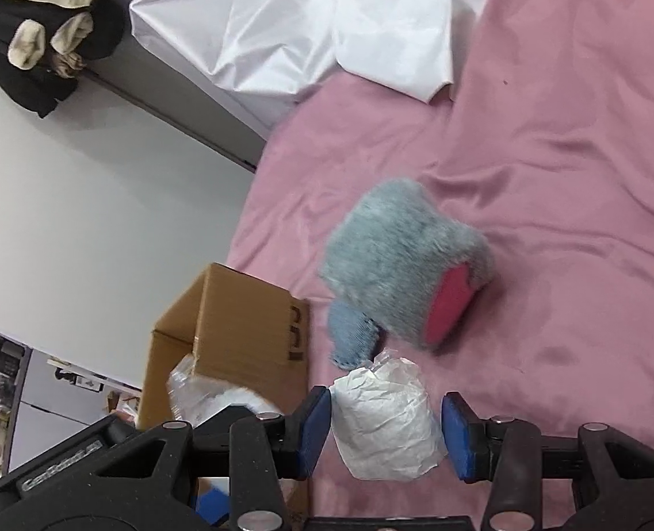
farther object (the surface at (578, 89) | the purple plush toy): Purple plush toy not visible
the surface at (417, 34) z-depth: 15.4 in
